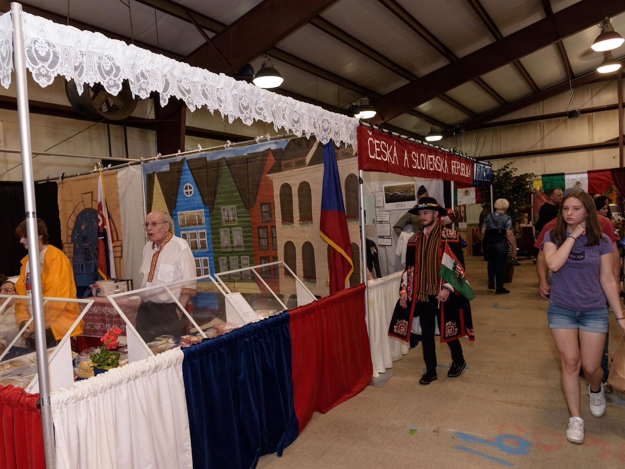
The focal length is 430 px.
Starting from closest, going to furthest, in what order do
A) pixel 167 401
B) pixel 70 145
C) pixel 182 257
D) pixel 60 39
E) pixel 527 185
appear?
1. pixel 60 39
2. pixel 167 401
3. pixel 182 257
4. pixel 70 145
5. pixel 527 185

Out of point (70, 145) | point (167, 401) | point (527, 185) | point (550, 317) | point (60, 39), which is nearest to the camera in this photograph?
point (60, 39)

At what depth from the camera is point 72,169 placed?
24.9ft

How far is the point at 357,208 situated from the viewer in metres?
4.14

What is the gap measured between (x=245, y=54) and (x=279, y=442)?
16.9 feet

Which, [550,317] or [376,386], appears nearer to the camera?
[550,317]

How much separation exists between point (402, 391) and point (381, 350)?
514 millimetres

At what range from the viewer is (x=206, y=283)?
2942 millimetres

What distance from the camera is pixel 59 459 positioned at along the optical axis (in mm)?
1708

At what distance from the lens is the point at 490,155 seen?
1490cm

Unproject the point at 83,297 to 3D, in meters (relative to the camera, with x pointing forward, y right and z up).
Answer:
(6.38, -3.38, -0.92)

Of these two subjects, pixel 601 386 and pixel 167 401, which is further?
pixel 601 386

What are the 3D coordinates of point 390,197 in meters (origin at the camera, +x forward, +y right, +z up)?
(4.68, 0.84, 0.40)

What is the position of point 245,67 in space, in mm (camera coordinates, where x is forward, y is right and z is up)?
(6383, -989, 2459)

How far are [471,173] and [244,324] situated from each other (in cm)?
488

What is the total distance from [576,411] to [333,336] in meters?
1.61

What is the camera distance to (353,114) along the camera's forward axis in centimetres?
925

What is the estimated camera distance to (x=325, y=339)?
3195 millimetres

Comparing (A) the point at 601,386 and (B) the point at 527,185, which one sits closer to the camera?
(A) the point at 601,386

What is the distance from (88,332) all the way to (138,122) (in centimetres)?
586

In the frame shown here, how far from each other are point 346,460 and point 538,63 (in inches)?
462

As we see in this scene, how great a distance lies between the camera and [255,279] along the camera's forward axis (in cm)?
338

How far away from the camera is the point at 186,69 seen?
7.15ft
